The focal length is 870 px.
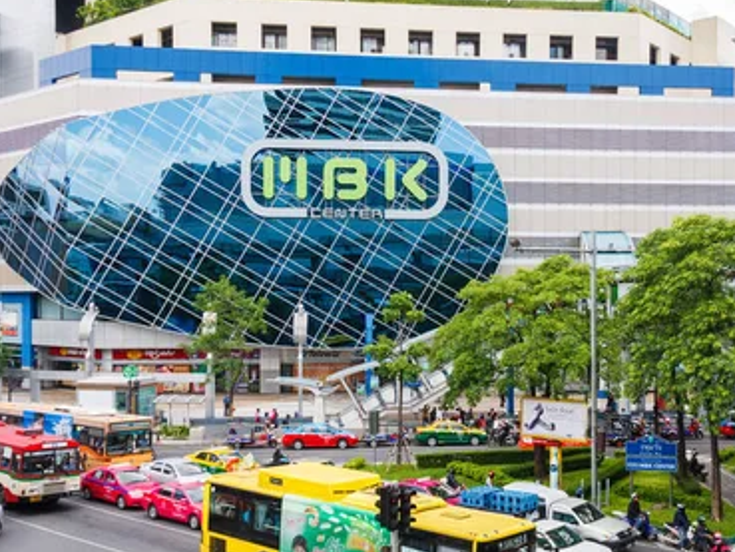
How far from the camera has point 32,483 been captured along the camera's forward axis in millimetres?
29129

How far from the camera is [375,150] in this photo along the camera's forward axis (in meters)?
62.3

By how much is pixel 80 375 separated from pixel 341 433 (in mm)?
22134

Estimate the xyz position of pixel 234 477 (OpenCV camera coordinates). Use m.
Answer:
(-3.35, 5.09, 22.28)

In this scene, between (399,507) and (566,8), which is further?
(566,8)

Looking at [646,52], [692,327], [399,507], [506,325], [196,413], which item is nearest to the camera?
[399,507]

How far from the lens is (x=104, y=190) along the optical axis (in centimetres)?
6130

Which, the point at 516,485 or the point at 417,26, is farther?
the point at 417,26

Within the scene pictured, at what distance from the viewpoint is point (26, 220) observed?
64.1 metres

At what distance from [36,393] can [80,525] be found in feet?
121

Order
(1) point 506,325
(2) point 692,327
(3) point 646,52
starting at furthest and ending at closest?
(3) point 646,52
(1) point 506,325
(2) point 692,327

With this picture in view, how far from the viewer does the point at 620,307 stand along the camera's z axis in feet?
99.5

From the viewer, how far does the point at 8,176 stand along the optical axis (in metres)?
65.0

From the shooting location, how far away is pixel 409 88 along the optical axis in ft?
221

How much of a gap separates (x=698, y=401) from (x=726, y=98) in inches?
1770

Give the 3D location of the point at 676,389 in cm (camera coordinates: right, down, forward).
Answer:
(983, 362, 2688)

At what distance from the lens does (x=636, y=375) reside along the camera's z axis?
28.2 meters

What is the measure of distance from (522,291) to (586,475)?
330 inches

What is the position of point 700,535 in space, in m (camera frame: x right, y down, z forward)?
(9.19, 7.17, 23.22)

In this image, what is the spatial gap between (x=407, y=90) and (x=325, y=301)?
1673cm

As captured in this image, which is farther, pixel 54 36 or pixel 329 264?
pixel 54 36

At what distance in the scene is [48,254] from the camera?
63.0 meters

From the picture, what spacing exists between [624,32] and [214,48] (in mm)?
32977
